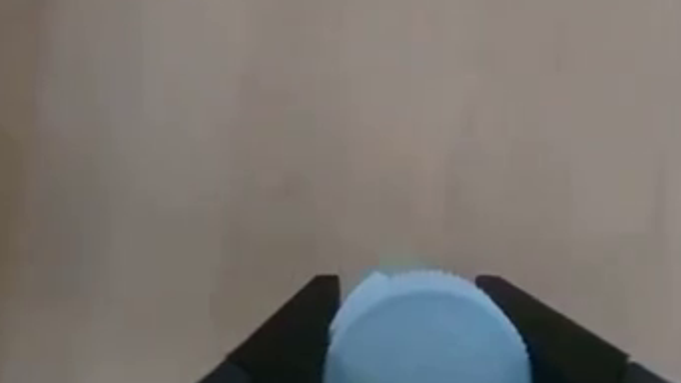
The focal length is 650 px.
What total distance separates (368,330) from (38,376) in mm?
102

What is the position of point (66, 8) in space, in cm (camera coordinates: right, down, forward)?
(-6.1, -4.1, 14.5)

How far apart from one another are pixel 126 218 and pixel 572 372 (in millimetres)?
104

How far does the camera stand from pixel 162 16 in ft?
0.475

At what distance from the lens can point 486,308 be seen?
0.253 feet

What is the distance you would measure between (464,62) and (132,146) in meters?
0.076

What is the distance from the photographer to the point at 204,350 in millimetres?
145

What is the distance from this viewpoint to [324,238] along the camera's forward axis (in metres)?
0.145

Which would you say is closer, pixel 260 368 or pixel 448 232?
pixel 260 368

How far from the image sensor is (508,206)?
145 millimetres

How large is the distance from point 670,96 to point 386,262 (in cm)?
7.4

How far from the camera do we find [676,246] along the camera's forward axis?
0.477 ft

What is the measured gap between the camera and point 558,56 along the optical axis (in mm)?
145

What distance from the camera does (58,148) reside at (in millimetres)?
145

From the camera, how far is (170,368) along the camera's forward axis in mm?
145

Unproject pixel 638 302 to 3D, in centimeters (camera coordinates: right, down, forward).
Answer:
(6.8, 2.5, 14.5)

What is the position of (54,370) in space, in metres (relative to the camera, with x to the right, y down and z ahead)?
(-0.064, 0.040, 0.144)

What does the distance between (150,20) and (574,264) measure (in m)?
0.110

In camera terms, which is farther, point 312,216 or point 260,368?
point 312,216

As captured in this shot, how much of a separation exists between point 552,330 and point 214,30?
98 mm

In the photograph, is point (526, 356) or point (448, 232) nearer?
point (526, 356)
